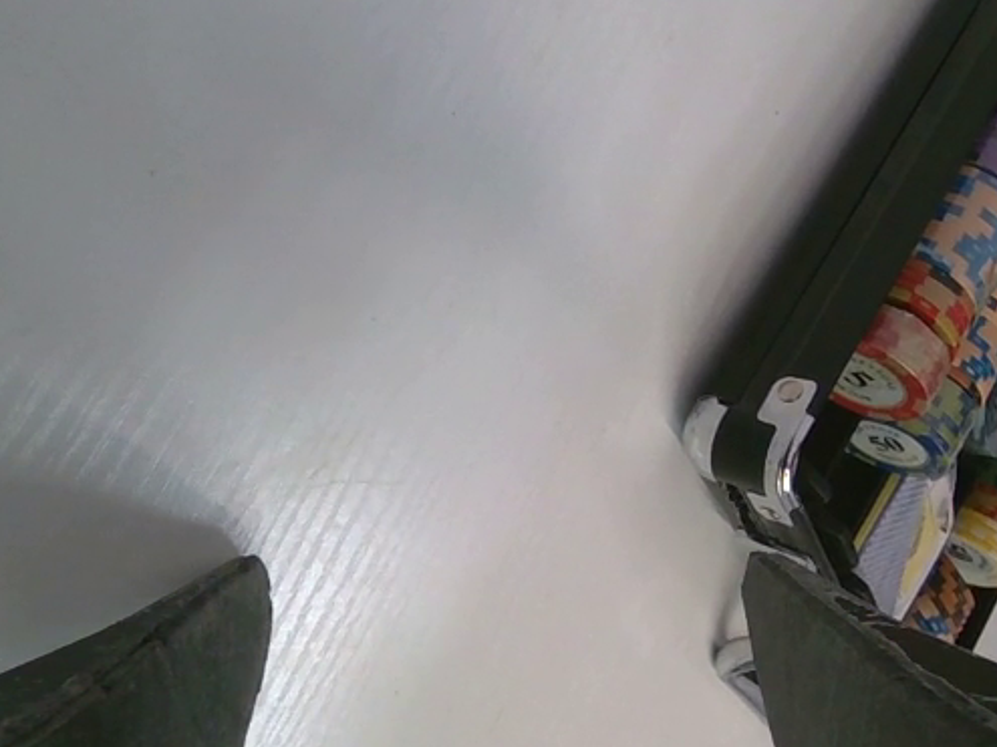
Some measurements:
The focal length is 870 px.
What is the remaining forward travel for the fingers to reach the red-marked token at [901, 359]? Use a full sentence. The remaining forward travel before the fingers are even with the red-marked token at [901, 359] is 8.3 cm.
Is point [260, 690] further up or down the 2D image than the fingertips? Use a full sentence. In the 2D image, point [260, 690] appears further down.
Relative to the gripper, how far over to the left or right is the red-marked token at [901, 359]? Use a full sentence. I need to move sideways to line up with the red-marked token at [901, 359], and the move is 10.3 cm to the right.
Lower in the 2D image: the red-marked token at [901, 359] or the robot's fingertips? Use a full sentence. In the 2D image, the robot's fingertips appear lower than the red-marked token at [901, 359].
